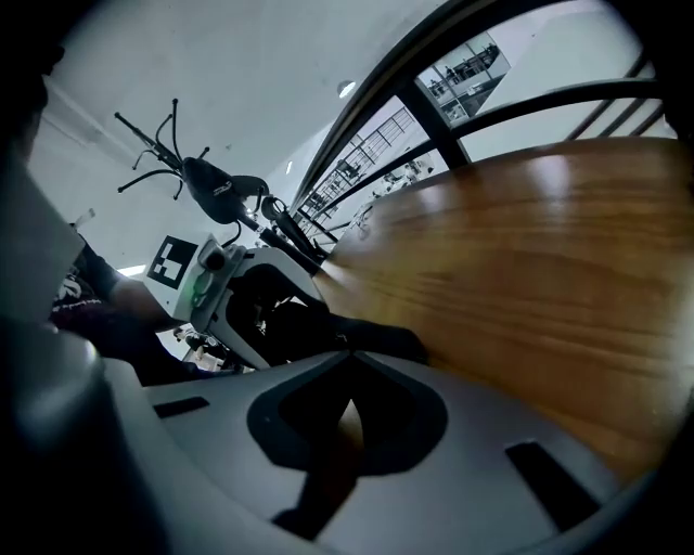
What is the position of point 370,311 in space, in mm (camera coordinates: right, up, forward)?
(29, -64, 261)

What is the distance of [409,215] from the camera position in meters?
0.33

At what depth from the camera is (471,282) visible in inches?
6.43

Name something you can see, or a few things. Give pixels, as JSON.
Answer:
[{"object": "dark case", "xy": [380, 338]}]

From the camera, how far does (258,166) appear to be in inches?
132.64

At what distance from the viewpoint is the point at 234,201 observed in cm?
42.0

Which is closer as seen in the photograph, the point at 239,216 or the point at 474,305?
the point at 474,305

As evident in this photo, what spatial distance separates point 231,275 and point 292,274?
0.07m

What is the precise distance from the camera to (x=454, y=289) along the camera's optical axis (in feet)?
0.57

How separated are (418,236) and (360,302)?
157 millimetres

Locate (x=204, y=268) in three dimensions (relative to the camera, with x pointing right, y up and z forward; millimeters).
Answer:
(-149, 4, 134)

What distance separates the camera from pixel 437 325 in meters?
0.17

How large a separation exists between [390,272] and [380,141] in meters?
6.75

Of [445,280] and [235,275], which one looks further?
[445,280]

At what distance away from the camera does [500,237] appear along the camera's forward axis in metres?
0.16

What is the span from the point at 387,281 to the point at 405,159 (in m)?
0.41

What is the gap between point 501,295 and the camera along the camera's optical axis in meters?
0.13

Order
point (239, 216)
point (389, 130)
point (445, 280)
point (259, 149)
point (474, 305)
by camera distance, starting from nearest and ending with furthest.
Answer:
point (474, 305)
point (445, 280)
point (239, 216)
point (259, 149)
point (389, 130)
